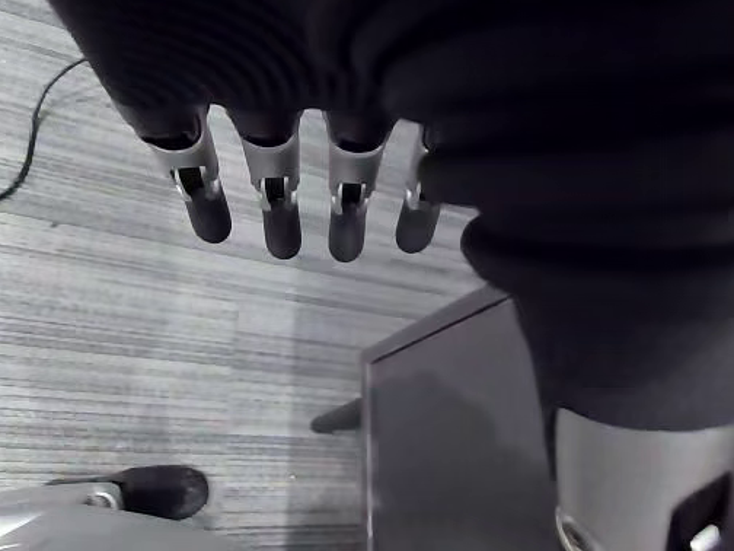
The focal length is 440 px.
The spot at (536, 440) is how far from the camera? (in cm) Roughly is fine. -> 24 cm
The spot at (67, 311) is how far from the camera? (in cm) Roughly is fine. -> 59 cm
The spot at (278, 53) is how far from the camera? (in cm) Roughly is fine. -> 7 cm
